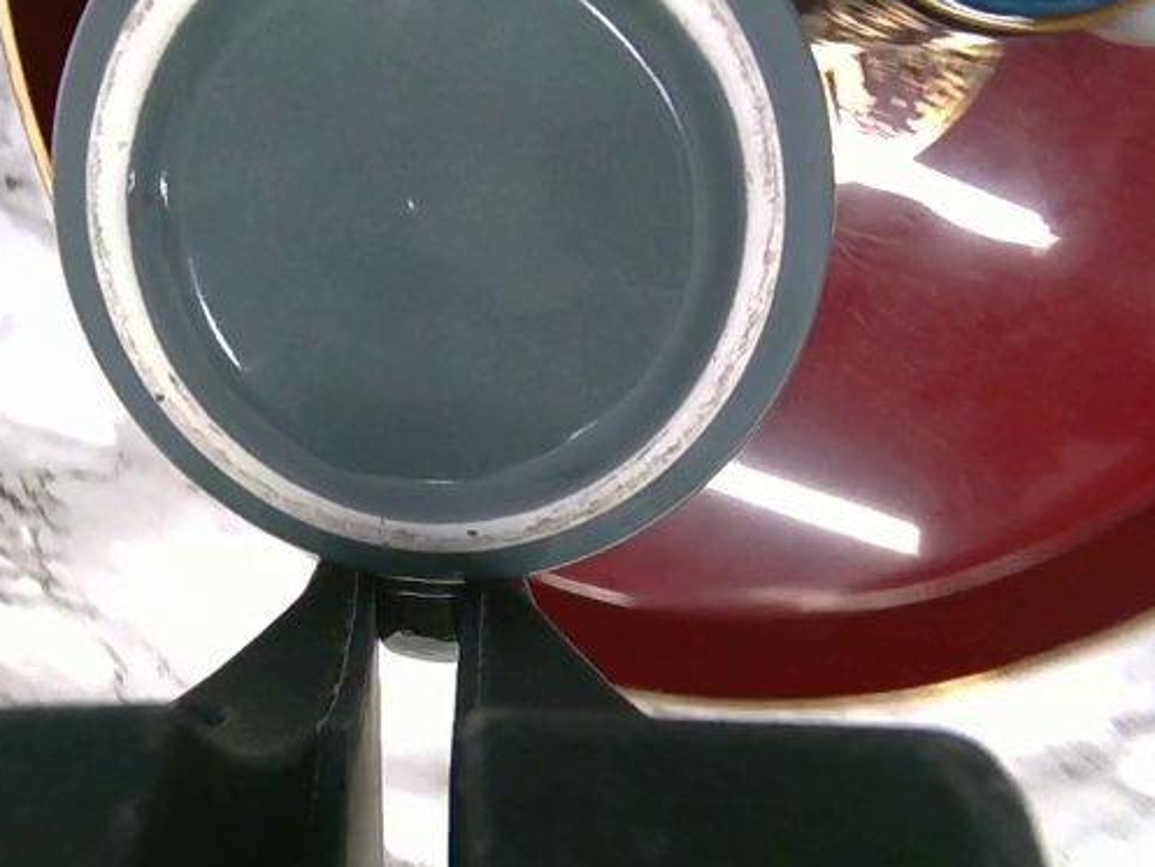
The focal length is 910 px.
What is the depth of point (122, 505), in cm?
22.0
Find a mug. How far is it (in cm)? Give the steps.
Pixel: (445, 156)
Endpoints: (56, 221), (830, 221)
Size in pixels = 830 - 56 = 774 px
Real size ≈ 8.4 cm
Distance from the camera = focal length * real size / size in pixels = 910 * 8.4 / 774 = 9.9 cm
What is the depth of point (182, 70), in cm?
9.5
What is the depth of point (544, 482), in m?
0.105
